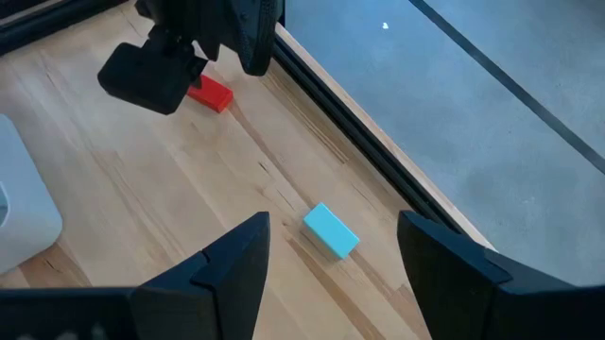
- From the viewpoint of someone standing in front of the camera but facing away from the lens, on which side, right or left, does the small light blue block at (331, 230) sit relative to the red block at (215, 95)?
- Right
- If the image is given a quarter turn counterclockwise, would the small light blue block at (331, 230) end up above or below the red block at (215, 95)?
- Above
